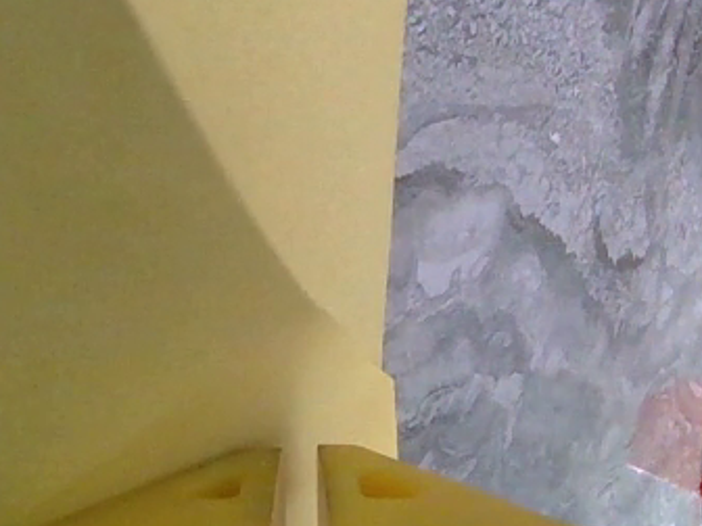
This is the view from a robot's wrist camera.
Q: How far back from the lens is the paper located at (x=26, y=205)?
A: Roughly 6.1 centimetres.
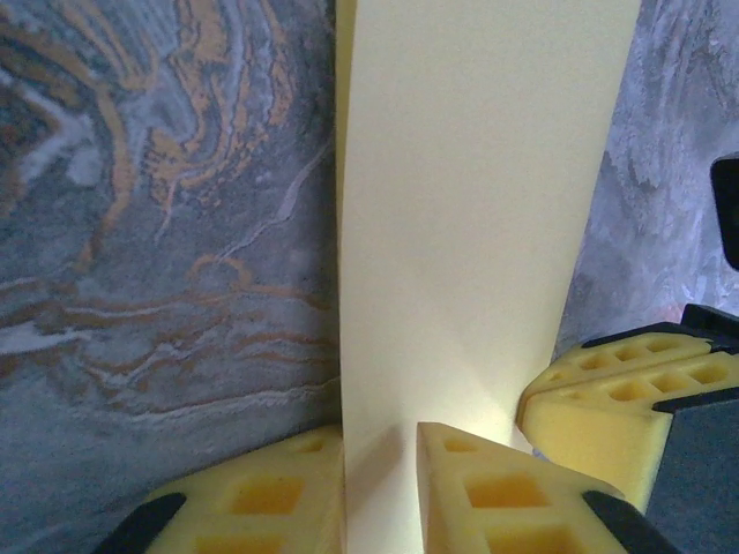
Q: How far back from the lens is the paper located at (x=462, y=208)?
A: Roughly 9.9 centimetres.
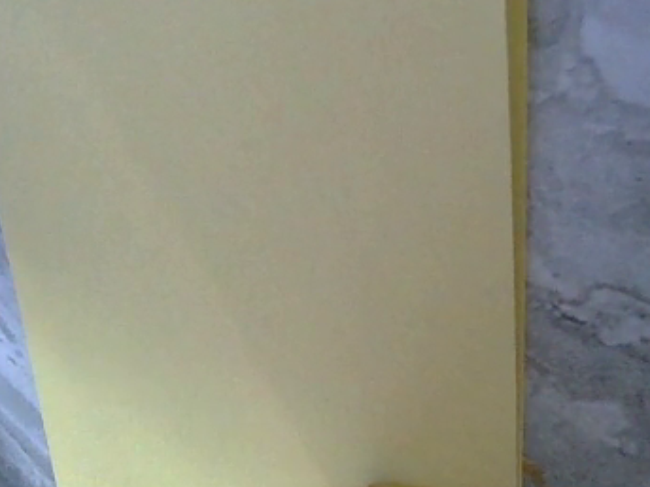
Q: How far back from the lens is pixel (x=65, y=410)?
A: Roughly 13.9 centimetres.
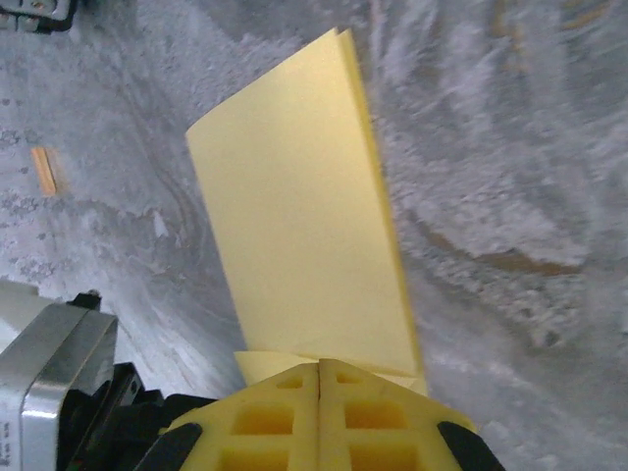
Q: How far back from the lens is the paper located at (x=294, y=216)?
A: Roughly 13.7 centimetres.
